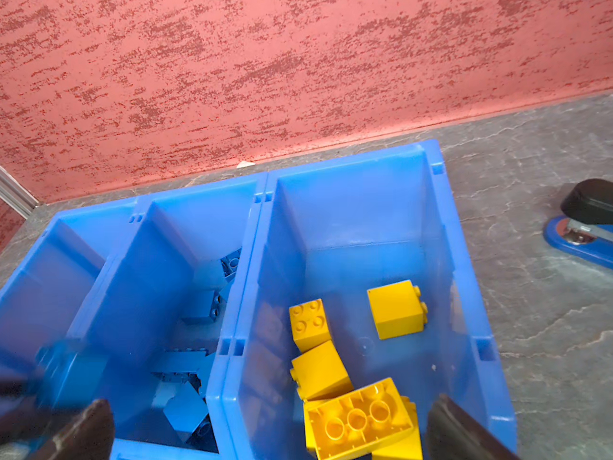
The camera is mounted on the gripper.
In the direction the gripper is pointing, how far off is the yellow brick at column 320, row 373?
A) 12.7 cm
B) 6.5 cm
A
Whether the yellow brick at column 320, row 373 is to the gripper's right.
A) Yes
B) No
A
In 3D, how far are the fingertips from the yellow lego at column 400, row 310?
A) 21.2 cm
B) 13.5 cm
C) 8.6 cm
A
